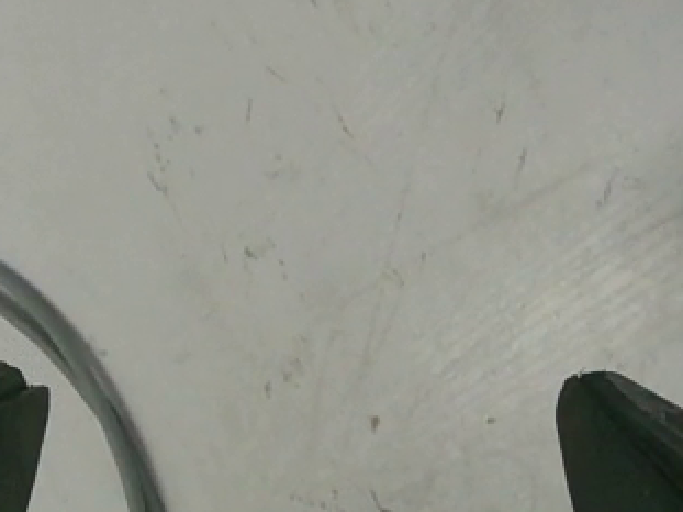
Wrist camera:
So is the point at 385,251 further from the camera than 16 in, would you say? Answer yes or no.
no

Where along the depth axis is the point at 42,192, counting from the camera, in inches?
It's about 15.8 in away.

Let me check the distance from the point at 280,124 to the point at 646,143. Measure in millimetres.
roughly 124 mm

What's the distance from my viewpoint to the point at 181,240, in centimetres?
35.9 cm.

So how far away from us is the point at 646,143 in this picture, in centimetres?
Its depth is about 25.8 cm.

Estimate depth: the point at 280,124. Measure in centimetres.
32.5 cm, roughly.

